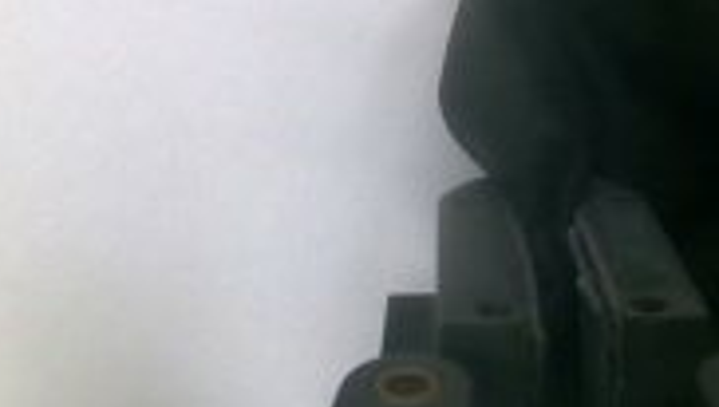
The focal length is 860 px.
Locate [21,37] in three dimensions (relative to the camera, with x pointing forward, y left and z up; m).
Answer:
(0.159, 0.059, 0.029)

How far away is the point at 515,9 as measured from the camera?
4.67 inches

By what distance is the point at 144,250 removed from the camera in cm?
13.1

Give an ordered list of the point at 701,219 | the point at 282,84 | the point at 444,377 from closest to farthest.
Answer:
1. the point at 444,377
2. the point at 701,219
3. the point at 282,84

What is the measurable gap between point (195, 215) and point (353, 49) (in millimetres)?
37

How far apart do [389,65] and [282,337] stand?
0.05 metres

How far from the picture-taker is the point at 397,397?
7.0 centimetres

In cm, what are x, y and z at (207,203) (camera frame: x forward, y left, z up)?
(13.2, 2.2, 0.0)

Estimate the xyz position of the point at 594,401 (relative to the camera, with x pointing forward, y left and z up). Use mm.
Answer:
(81, -23, -19)

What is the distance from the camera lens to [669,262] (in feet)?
0.27

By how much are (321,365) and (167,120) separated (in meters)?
0.05

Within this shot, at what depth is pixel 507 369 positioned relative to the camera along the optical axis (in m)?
0.08

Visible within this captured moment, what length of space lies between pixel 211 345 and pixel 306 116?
0.04m

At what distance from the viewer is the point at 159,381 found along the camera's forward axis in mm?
119

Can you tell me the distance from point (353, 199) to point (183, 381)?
0.03 meters

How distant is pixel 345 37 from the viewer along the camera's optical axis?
0.470ft

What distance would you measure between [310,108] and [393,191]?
0.070 ft

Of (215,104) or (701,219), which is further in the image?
(215,104)

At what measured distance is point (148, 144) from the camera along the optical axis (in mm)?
140

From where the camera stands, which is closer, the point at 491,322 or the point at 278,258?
the point at 491,322

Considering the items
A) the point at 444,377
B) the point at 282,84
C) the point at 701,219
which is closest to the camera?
the point at 444,377

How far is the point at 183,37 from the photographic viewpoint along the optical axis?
0.495 feet

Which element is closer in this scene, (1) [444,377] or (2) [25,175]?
(1) [444,377]
